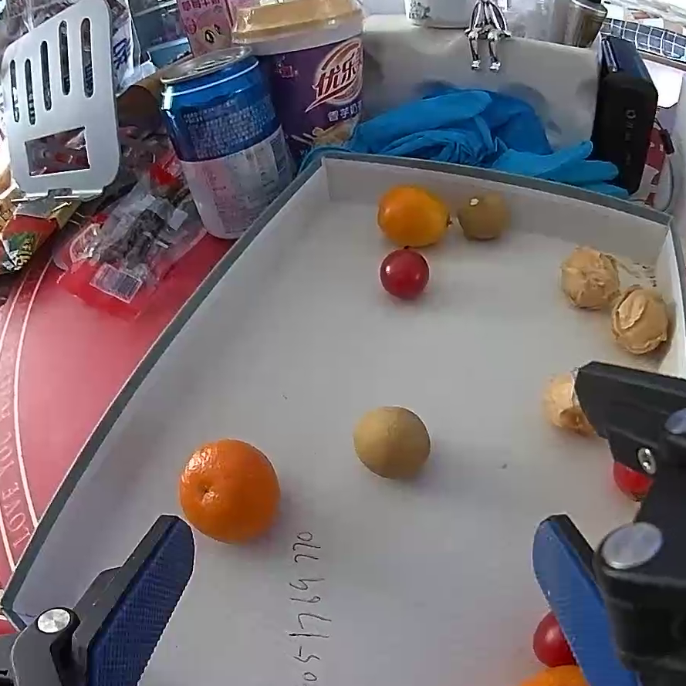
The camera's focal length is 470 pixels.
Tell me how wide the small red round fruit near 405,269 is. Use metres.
0.023 metres
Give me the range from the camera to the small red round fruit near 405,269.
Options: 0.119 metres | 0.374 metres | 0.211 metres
0.211 metres
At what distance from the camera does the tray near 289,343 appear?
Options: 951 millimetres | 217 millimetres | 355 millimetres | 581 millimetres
217 millimetres
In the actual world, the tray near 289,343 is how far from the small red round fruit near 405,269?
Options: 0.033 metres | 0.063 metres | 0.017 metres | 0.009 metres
0.063 metres
